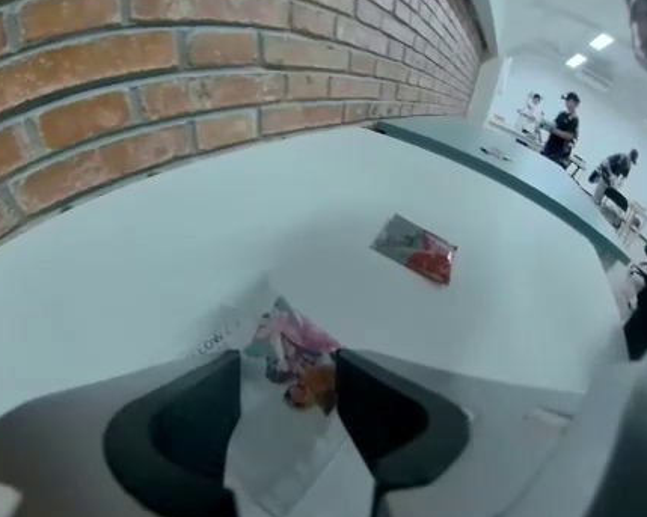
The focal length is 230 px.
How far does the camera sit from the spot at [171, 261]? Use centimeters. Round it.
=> 15 centimeters
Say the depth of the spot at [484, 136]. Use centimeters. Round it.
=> 83 centimeters
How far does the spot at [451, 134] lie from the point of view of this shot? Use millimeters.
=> 663 millimeters
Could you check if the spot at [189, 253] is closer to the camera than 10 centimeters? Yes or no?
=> no
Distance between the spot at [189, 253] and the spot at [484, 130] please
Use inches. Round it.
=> 58 inches
